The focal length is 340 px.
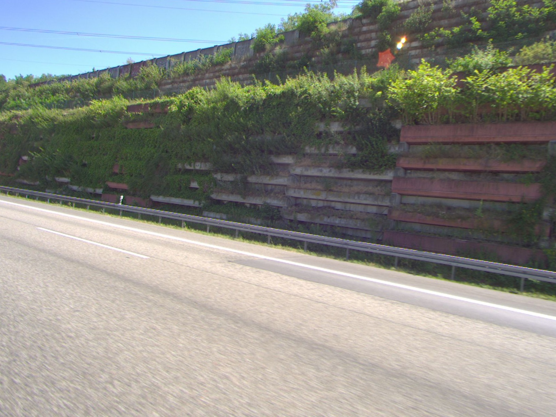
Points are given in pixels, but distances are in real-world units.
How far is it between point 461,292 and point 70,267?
366 inches

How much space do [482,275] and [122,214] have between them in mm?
22802

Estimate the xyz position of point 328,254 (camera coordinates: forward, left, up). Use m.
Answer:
(15.75, -2.36, -2.06)

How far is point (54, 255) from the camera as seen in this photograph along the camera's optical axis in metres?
7.78

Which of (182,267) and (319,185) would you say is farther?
(319,185)

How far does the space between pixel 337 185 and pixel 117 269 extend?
13319 mm

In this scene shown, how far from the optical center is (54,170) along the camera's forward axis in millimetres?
34105

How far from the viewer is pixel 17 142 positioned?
4121 cm

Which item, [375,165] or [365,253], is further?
[375,165]

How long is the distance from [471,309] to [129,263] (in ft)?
24.9

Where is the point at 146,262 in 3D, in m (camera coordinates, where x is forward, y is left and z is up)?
(8.13, 3.05, -1.22)

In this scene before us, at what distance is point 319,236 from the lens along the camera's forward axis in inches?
556

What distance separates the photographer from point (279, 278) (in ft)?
26.8

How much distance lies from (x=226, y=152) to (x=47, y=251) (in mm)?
15400

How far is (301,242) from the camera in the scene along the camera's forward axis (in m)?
17.4

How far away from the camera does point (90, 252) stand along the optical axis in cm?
868

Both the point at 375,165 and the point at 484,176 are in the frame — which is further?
the point at 375,165

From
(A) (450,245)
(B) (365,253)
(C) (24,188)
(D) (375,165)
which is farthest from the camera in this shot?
(C) (24,188)

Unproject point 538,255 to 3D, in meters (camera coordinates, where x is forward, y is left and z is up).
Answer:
(12.41, -9.85, -1.71)

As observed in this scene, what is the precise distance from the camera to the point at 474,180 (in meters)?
14.2

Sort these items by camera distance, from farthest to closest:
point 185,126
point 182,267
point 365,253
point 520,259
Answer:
point 185,126 → point 365,253 → point 520,259 → point 182,267

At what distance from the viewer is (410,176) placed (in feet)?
52.2

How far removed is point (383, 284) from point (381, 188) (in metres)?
8.56
